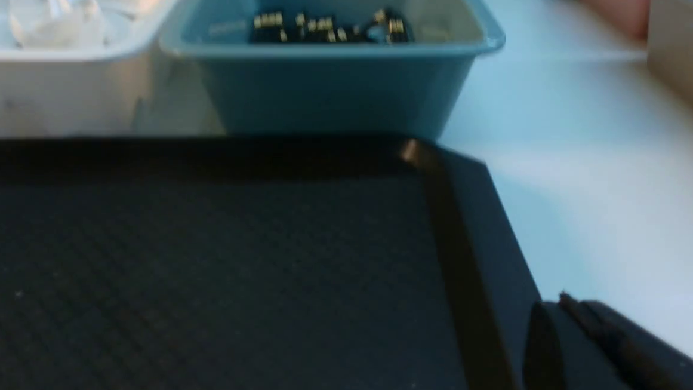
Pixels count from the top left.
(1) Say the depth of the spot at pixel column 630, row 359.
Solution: 0.087 meters
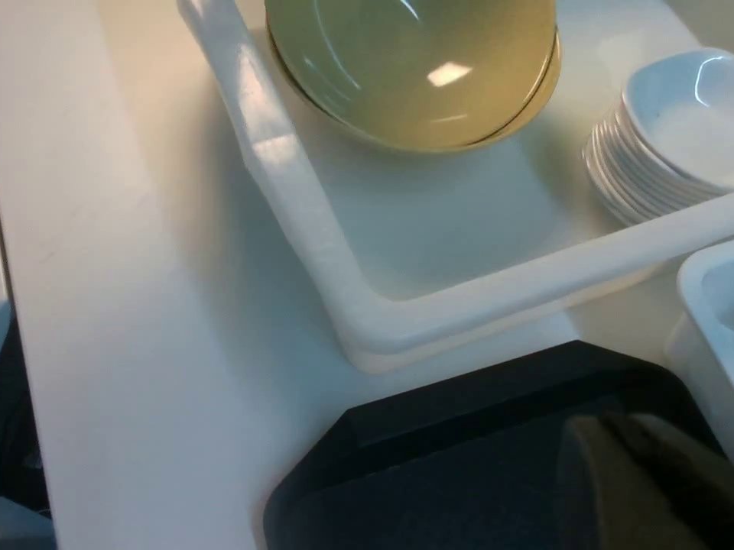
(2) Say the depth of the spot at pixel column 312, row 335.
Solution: 0.484 meters
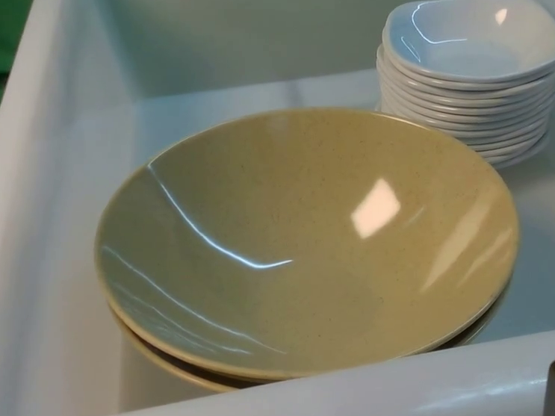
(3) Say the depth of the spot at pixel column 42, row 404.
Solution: 0.298 meters
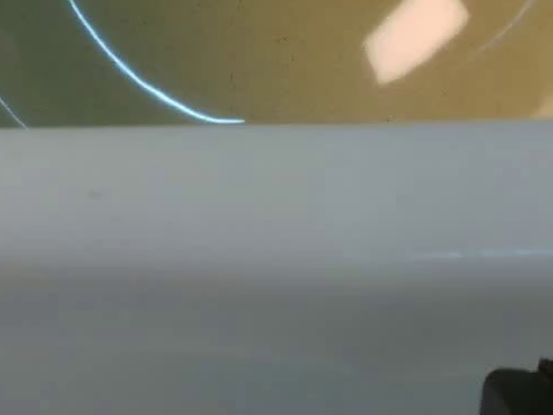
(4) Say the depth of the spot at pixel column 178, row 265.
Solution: 0.119 meters
